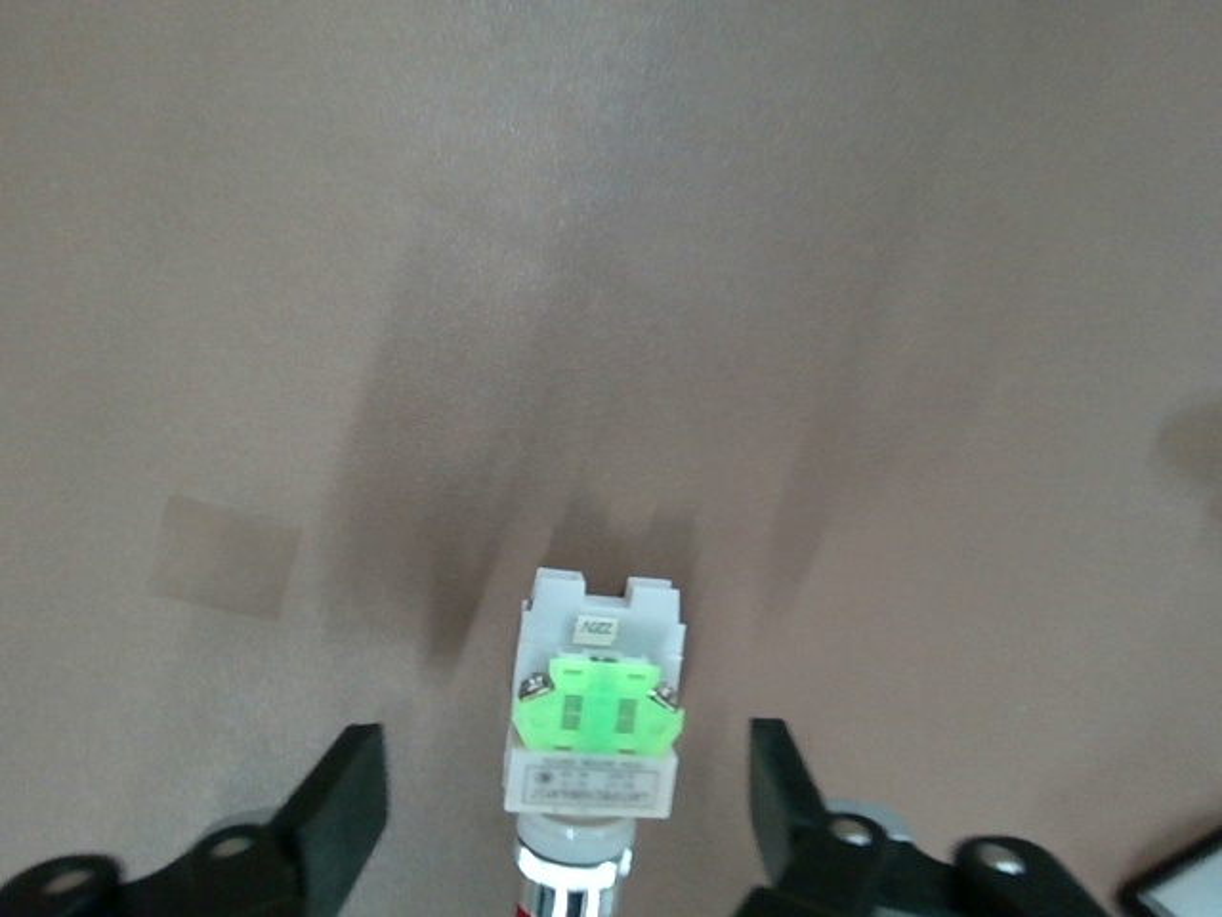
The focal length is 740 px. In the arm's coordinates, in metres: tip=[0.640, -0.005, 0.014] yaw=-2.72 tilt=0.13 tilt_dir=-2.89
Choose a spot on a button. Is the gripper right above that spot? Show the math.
Button: pixel (566, 791)
Where the gripper would land: (570, 746)
Offset right in the picture ~ -0.002 m
Offset up in the picture ~ -0.007 m
Picture right, in the arm's axes = (cos(yaw), sin(yaw)) = (cos(-2.72), sin(-2.72)) = (-0.912, -0.409)
Picture up, in the arm's axes = (-sin(yaw), cos(yaw)) = (0.409, -0.912)
Move = offset right * picture right + offset up * picture up = -0.002 * (-0.912, -0.409) + (-0.007) * (0.409, -0.912) = (-0.001, 0.007) m
Target = tip + move = (0.640, -0.005) + (-0.001, 0.007) = (0.639, 0.002) m
Distance to move = sqrt((-0.001)**2 + 0.007**2) = 0.007 m
Lined up (within 0.02 m)? 0.007 < 0.02, so yes
